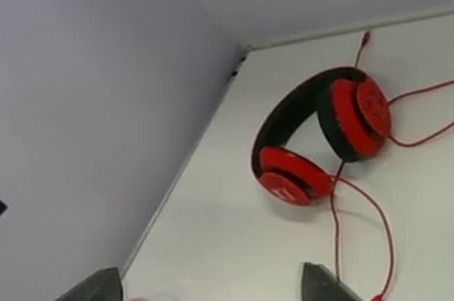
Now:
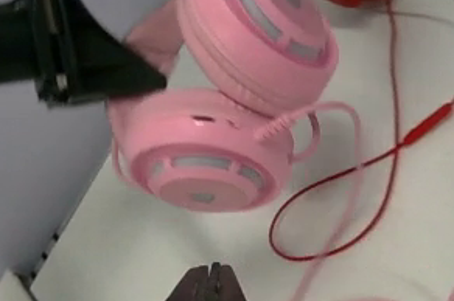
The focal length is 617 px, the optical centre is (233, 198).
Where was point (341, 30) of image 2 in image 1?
[296, 223]
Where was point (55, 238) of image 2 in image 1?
out of view
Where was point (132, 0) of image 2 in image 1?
[108, 195]
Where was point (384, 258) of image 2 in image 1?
out of view
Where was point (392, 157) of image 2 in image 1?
out of view
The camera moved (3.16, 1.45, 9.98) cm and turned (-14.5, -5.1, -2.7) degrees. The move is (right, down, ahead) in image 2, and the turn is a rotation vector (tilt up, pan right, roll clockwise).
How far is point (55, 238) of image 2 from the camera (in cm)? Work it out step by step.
In image 1: out of view, so can't triangulate
Estimated depth ≈ 83.1 cm
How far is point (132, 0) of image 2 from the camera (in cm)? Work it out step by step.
In image 1: (108, 195)
Lens distortion: small
With the camera's turn undone = (108, 195) rotated by (14.5, 5.1, 2.7) degrees = (165, 32)
Parallax in x = 165 - 132 = 33 px
Pixels from centre = 165 - 233 = -68 px
Depth = (focal length · move right - pixels from centre · move ahead) / parallax = (617 · 3.16 - (-68) · 9.98) / 33 = (1949.72 - (-678.64)) / 33 = 2628.36 / 33 = 79.6 cm
